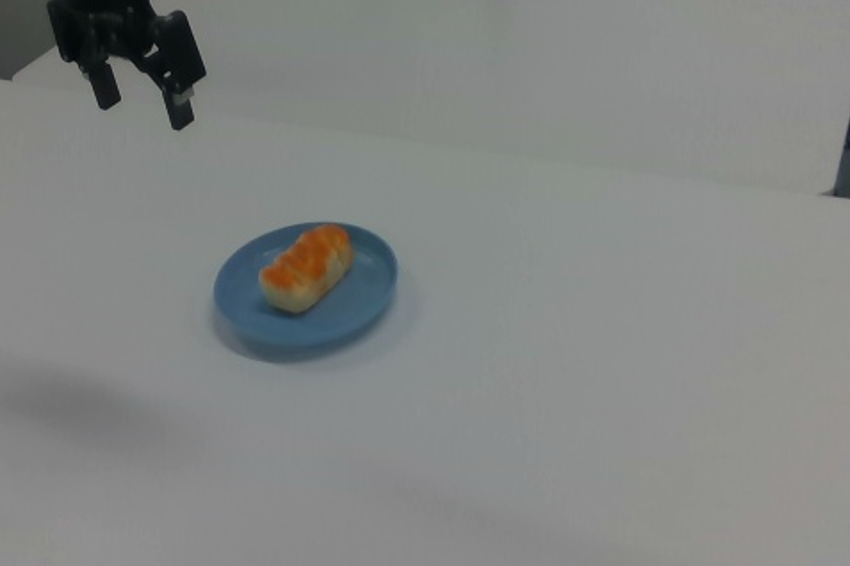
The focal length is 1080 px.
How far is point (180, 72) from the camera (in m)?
0.86
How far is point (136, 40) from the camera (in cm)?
86.7
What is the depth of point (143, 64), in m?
0.87
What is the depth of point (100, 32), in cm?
88.7
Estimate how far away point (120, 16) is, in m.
0.86
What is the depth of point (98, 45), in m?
0.90
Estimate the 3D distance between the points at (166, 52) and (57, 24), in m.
0.13
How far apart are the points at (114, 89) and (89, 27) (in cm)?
9.0
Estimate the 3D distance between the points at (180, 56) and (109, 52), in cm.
8.0
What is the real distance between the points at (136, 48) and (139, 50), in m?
0.007
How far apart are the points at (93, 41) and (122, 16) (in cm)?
4.4
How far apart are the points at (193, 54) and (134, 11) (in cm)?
5.6
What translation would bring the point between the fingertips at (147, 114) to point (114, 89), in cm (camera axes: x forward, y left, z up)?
2.3, 3.2, 2.4
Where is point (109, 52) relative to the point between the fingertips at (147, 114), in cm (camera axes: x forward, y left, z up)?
-3.8, 2.4, 4.9
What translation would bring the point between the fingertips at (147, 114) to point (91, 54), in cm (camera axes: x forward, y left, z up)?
-3.0, 4.1, 4.9
